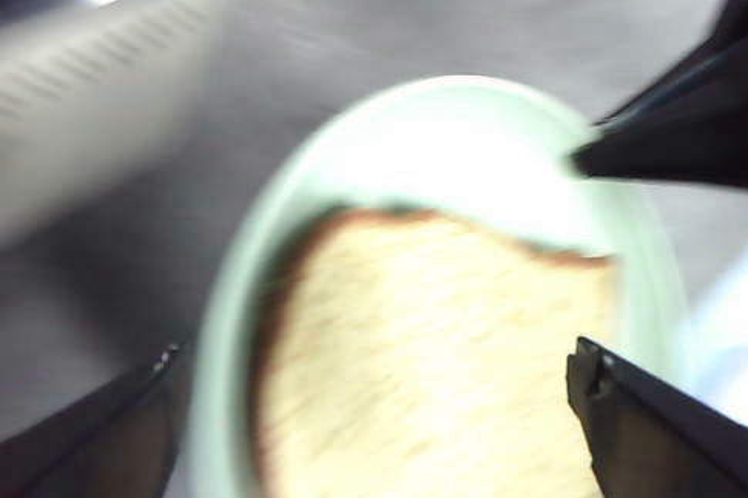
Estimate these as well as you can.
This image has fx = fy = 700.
From the jaws, how far left or right is the plate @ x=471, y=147?
Options: 3cm to the left | 3cm to the right
Answer:
3cm to the right
Is the bread found on the right side of the jaws from the camera's view?
Options: Yes | No
Answer:
Yes
How far in the gripper's pointing direction does the plate lie beyond the fingertips?
Options: 13cm | 51cm | 26cm | 99cm
Answer:
13cm
